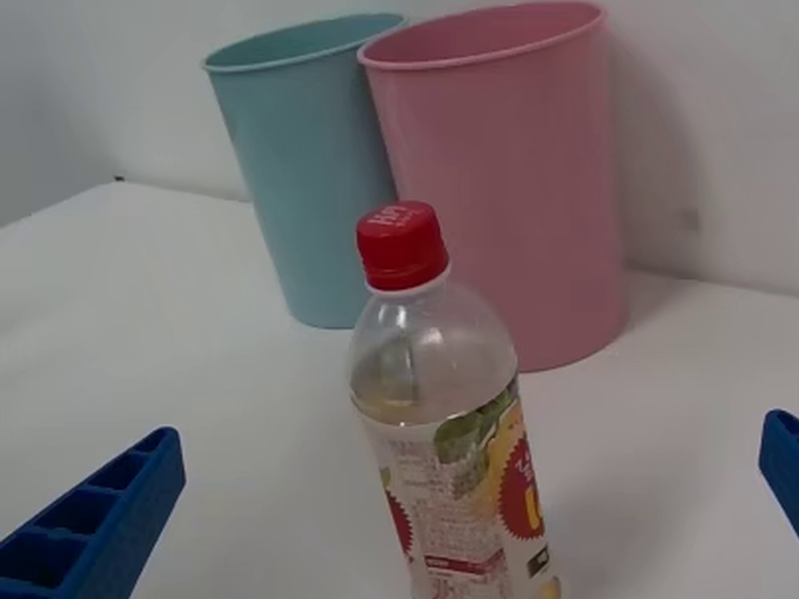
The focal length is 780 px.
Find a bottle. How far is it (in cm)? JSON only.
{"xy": [455, 455], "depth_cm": 29.3}
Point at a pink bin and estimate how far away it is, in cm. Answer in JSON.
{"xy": [504, 175], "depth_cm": 47.8}
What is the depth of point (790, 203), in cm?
54.4
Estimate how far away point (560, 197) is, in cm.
49.3
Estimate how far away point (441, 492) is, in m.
0.301
